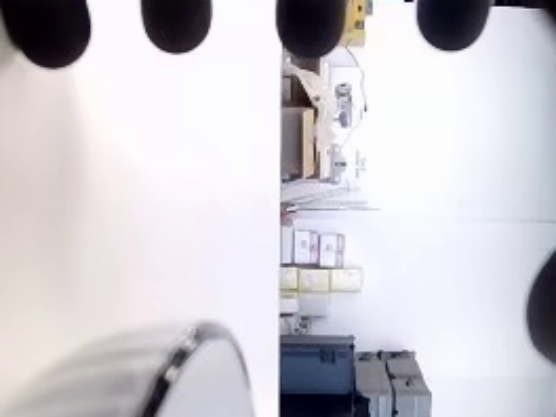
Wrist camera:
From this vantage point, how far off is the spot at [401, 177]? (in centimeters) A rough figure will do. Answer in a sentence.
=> The spot at [401, 177] has a depth from the camera of 371 cm.
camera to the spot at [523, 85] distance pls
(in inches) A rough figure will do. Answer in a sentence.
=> From the viewpoint of this photo, the spot at [523, 85] is 141 in away.
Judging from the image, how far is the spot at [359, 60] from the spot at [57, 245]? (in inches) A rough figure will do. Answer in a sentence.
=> distance from the spot at [359, 60] to the spot at [57, 245] is roughly 139 in
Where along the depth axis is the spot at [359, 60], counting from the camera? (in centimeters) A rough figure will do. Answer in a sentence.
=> Along the camera's viewing axis, the spot at [359, 60] is 364 cm out.
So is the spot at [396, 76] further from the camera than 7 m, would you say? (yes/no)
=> no
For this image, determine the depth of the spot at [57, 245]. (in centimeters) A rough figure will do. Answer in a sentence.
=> Relative to the camera, the spot at [57, 245] sits at a depth of 18 cm.
